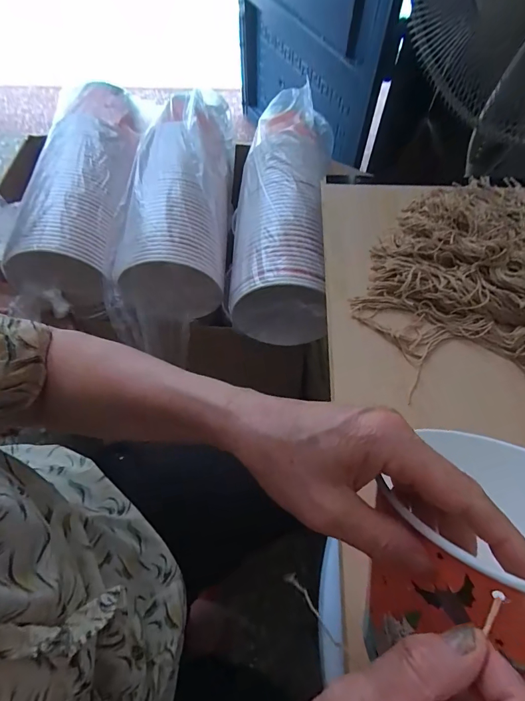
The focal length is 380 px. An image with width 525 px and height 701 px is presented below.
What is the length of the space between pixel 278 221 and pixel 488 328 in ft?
1.083

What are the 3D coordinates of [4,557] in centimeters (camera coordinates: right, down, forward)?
(-14.5, 11.6, 21.6)

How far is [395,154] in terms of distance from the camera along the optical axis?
1.460 meters

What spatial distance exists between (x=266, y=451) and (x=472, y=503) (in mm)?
99

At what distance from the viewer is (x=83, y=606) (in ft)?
0.847

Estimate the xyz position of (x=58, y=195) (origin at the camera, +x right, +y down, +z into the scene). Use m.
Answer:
(-0.320, -0.243, 0.601)

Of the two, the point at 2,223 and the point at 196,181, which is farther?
the point at 2,223

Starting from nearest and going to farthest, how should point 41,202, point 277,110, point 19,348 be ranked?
point 19,348 < point 41,202 < point 277,110

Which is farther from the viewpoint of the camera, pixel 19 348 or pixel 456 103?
pixel 456 103

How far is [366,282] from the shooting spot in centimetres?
47.5

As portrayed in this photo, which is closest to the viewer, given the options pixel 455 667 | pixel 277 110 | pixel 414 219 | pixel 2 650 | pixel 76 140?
pixel 455 667

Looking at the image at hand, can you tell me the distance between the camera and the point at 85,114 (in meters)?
0.705

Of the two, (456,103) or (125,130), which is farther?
(456,103)

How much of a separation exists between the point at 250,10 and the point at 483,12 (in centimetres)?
108.1

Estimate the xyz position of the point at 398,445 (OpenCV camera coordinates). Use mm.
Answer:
(66, 46, 186)

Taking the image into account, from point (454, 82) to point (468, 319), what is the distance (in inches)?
45.30

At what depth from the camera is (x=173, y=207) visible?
0.603 meters

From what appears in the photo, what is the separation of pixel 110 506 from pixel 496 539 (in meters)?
0.359

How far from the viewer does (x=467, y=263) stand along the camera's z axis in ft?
1.492

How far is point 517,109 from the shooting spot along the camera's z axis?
71.5 cm

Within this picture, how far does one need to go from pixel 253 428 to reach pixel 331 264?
13.64 inches

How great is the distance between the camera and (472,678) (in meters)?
0.154

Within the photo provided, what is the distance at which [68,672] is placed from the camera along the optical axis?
246 mm
